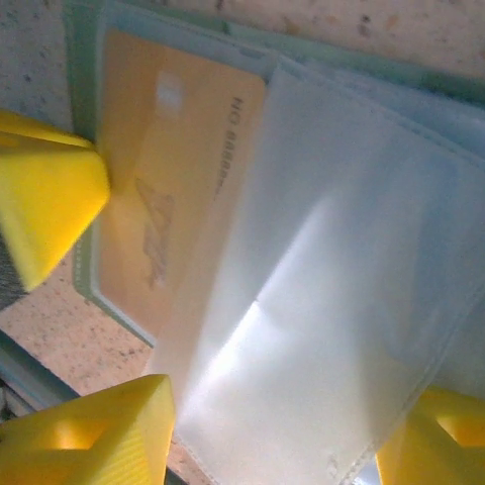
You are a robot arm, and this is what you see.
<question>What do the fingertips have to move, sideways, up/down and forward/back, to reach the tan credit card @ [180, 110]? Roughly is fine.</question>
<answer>Left 24 millimeters; up 58 millimeters; forward 42 millimeters.</answer>
